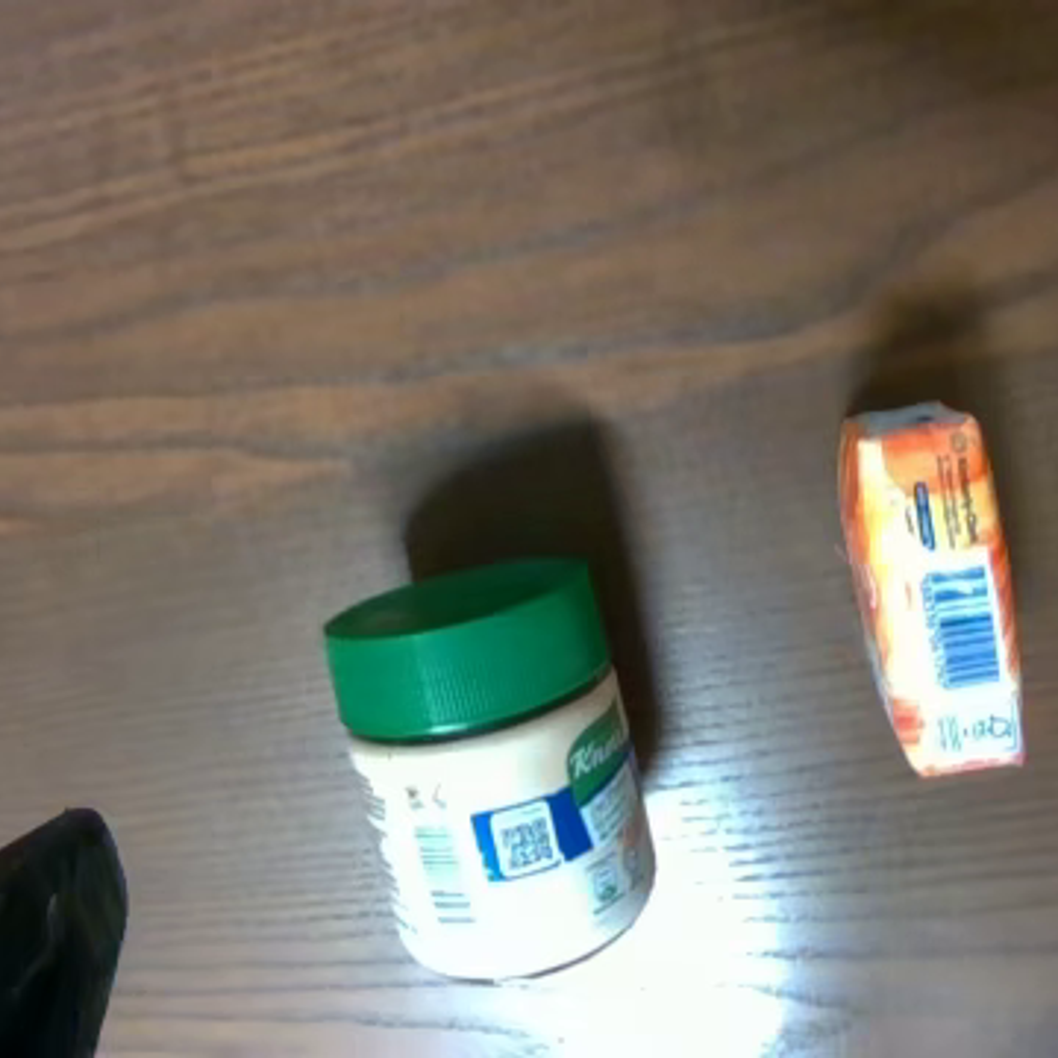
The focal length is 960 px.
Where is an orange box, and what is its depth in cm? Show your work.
Position in the image: (924, 533)
Edge pixels: (903, 410), (963, 767)
Apparent size = √((963 - 903)² + (767 - 410)²) = 362 px
Actual size ≈ 7.6 cm
Distance = focal length · actual size / apparent size = 960 · 7.6 / 362 = 20.2 cm
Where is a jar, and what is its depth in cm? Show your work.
Position in the image: (465, 656)
Edge pixels: (368, 805), (630, 738)
Apparent size = √((630 - 368)² + (805 - 738)²) = 270 px
Actual size ≈ 6.1 cm
Distance = focal length · actual size / apparent size = 960 · 6.1 / 270 = 21.7 cm
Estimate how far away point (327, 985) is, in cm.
29.5
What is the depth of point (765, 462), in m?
0.25
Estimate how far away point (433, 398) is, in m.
0.26
